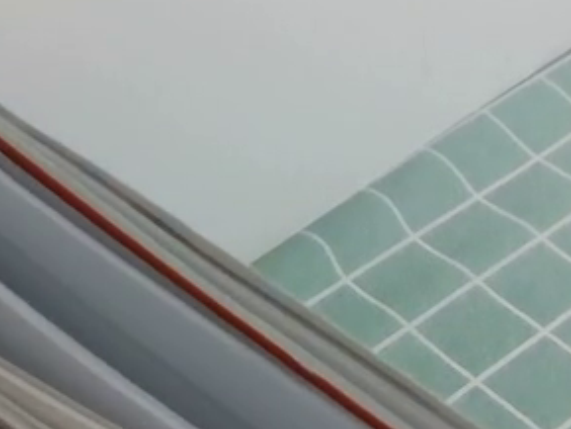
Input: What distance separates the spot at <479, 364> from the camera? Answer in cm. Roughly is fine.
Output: 57
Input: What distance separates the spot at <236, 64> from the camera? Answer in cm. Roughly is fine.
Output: 49
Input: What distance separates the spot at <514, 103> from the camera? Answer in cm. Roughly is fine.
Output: 72
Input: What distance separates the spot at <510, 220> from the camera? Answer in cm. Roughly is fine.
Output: 65
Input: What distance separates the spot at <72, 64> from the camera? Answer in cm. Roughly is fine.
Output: 42
